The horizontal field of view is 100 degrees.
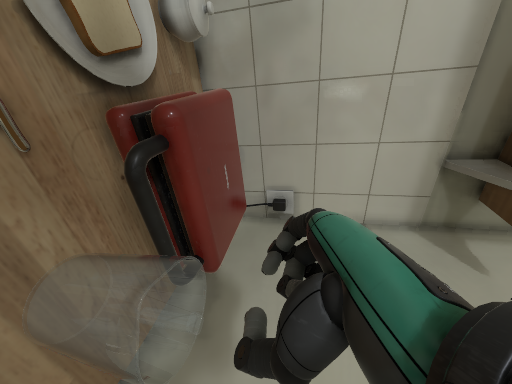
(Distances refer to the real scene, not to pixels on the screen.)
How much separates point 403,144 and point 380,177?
9.6 centimetres

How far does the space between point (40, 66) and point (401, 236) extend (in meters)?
0.769

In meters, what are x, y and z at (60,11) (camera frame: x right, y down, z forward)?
(-0.211, -0.195, 0.230)

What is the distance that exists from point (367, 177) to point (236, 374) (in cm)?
52.8

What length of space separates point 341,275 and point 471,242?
0.702 m

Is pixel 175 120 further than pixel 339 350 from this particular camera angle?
Yes

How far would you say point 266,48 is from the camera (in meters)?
0.480

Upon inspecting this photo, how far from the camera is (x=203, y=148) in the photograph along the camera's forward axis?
0.317 meters

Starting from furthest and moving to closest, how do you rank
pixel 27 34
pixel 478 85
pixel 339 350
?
pixel 478 85 → pixel 27 34 → pixel 339 350

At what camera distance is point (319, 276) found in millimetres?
95

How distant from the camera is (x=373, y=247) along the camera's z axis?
91 mm

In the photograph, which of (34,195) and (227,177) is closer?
(34,195)

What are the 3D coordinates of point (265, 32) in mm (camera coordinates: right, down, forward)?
(21, -349, 465)

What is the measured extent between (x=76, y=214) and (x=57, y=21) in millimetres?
211

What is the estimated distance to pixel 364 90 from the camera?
0.479 metres

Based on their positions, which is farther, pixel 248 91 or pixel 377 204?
pixel 377 204

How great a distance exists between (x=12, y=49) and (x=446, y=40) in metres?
0.650

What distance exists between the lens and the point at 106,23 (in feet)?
0.882

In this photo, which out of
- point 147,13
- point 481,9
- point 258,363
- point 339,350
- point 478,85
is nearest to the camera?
point 339,350

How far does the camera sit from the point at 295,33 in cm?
45.5

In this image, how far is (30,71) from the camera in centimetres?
21.2

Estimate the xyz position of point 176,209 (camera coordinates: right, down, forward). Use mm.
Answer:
(-127, 28, 340)

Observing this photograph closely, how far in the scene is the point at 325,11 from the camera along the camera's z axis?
1.401 ft
